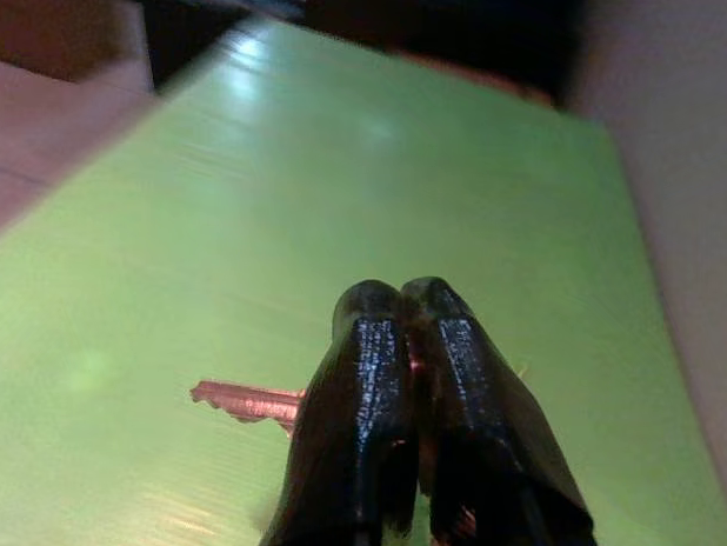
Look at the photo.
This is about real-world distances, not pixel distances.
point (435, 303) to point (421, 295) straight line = 0.004 metres
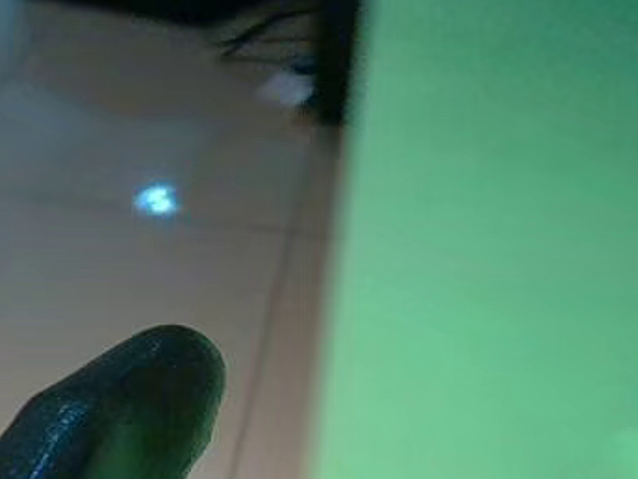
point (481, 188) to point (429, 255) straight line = 0.047 metres
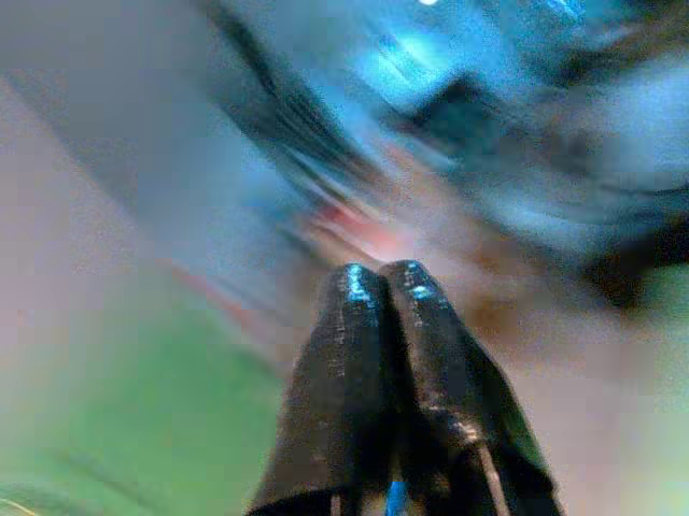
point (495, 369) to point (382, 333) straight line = 0.018 metres
